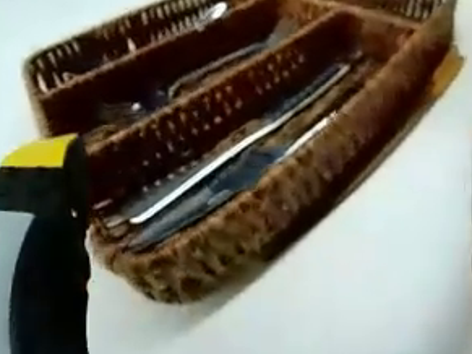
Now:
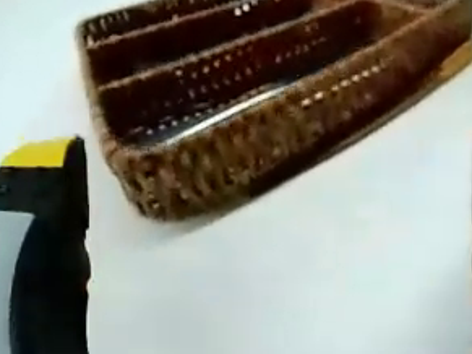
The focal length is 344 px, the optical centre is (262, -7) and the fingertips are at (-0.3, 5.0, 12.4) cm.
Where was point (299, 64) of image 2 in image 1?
[281, 91]
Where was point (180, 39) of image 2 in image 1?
[142, 71]
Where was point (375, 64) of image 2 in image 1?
[378, 96]
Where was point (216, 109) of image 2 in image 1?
[201, 160]
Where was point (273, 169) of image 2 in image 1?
[285, 228]
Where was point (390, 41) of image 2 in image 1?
[389, 69]
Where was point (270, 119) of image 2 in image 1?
[281, 184]
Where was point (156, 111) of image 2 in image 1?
[135, 172]
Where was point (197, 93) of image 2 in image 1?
[176, 144]
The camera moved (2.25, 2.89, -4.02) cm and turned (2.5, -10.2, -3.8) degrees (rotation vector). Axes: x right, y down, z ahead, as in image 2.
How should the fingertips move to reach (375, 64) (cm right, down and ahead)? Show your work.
Same point in image 1: (378, 96)
Lens distortion: noticeable, but triangulation still works here
With the camera's turn undone = (378, 96) rotated by (-2.5, 10.2, 3.8) degrees = (445, 132)
Disparity in x = 445 - 375 = 70 px
Pixels from centre = 445 - 262 = 183 px
Depth = (focal length · move right - pixels from centre · move ahead) / disparity = (344 · 2.25 - 183 · (-4.02)) / 70 = (774 - (-735.66)) / 70 = 1509.66 / 70 = 21.6 cm
Right of the camera ≈ 7.4 cm
Down from the camera ≈ 4.7 cm
From the fingertips = (right, down, depth) - fingertips = (7.4, 4.7, 21.6) - (-0.3, 5.0, 12.4) = (7.7, -0.3, 9.2) cm
If I closed now, would that point be between the fingertips? no
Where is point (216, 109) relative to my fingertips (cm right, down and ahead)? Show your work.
Same point in image 1: (201, 160)
Lens distortion: too large to triangulate
Depth by eye ≈ 24.4 cm
Right of the camera ≈ -3.5 cm
Down from the camera ≈ 8.7 cm
From the fingertips = (right, down, depth) - fingertips = (-3.5, 8.7, 24.4) - (-0.3, 5.0, 12.4) = (-3.2, 3.7, 12.0) cm
If I closed now, would that point be between the fingertips? no
